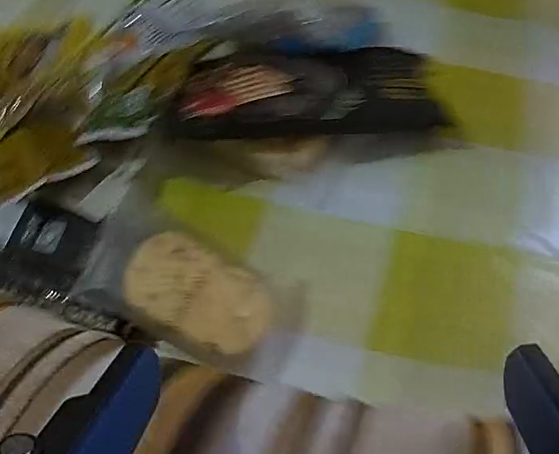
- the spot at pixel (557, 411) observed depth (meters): 0.077
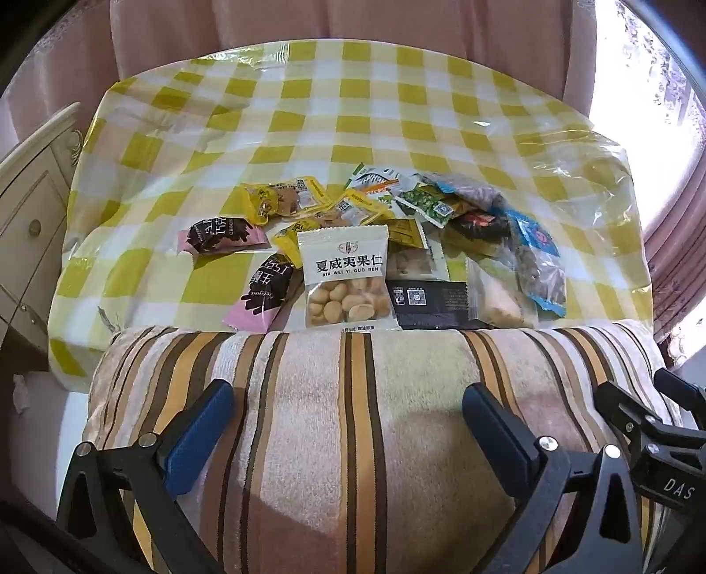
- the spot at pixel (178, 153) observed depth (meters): 0.318
